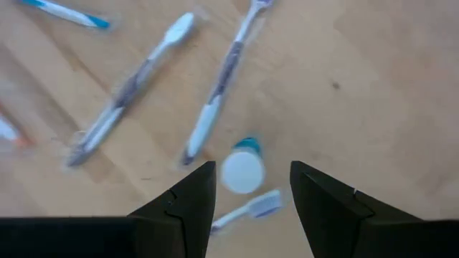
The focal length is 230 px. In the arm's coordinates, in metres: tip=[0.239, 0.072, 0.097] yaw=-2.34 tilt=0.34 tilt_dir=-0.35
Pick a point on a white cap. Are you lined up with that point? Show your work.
White cap: at (242, 167)
Spot straight below the gripper: (255, 160)
Gap right in the picture ≈ -0.007 m
Gap up in the picture ≈ -0.004 m
Picture right, in the arm's axes = (cos(yaw), sin(yaw)) = (cos(-2.34), sin(-2.34)) = (-0.696, -0.718)
Picture up, in the arm's axes = (-sin(yaw), cos(yaw)) = (0.718, -0.696)
Move = gap right × picture right + gap up × picture up = -0.007 × (-0.696, -0.718) + (-0.004) × (0.718, -0.696) = (0.002, 0.008) m
New position = tip + move = (0.239, 0.072) + (0.002, 0.008) = (0.241, 0.080) m
Length of the move = √(0.002² + 0.008²) = 0.008 m
Lined up (within 0.02 m)? 0.008 < 0.02, so yes
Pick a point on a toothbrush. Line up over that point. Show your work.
Toothbrush: at (177, 32)
Spot straight below the gripper: (255, 160)
Gap right in the picture ≈ -0.075 m
Gap up in the picture ≈ 0.103 m
Picture right, in the arm's axes = (cos(yaw), sin(yaw)) = (cos(-2.34), sin(-2.34)) = (-0.696, -0.718)
Picture up, in the arm's axes = (-sin(yaw), cos(yaw)) = (0.718, -0.696)
Move = gap right × picture right + gap up × picture up = -0.075 × (-0.696, -0.718) + 0.103 × (0.718, -0.696) = (0.126, -0.018) m
New position = tip + move = (0.239, 0.072) + (0.126, -0.018) = (0.365, 0.054) m
Length of the move = √(0.126² + (-0.018)²) = 0.127 m
Lined up already (within 0.02 m)? 0.127 ≥ 0.02, so no
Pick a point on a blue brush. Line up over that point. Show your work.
Blue brush: at (83, 18)
Spot straight below the gripper: (255, 160)
Gap right in the picture ≈ -0.168 m
Gap up in the picture ≈ 0.120 m
Picture right, in the arm's axes = (cos(yaw), sin(yaw)) = (cos(-2.34), sin(-2.34)) = (-0.696, -0.718)
Picture up, in the arm's axes = (-sin(yaw), cos(yaw)) = (0.718, -0.696)
Move = gap right × picture right + gap up × picture up = -0.168 × (-0.696, -0.718) + 0.120 × (0.718, -0.696) = (0.203, 0.037) m
New position = tip + move = (0.239, 0.072) + (0.203, 0.037) = (0.442, 0.109) m
Length of the move = √(0.203² + 0.037²) = 0.206 m
Lined up already (within 0.02 m)? 0.206 ≥ 0.02, so no
